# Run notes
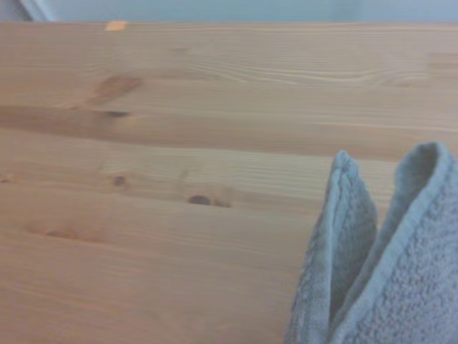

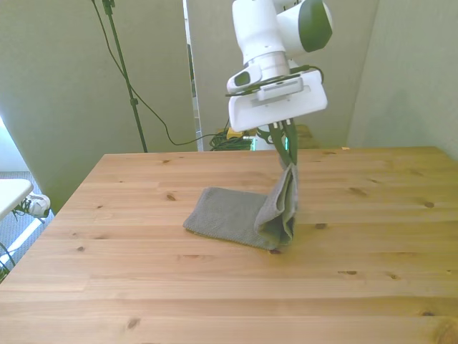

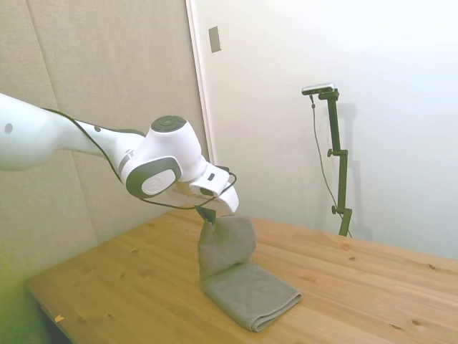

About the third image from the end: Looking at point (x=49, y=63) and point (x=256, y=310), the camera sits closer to point (x=256, y=310).
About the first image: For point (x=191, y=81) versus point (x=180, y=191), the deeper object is point (x=191, y=81).
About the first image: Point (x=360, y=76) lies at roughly 419 millimeters from the camera.
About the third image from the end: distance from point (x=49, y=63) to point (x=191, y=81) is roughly 173 millimeters
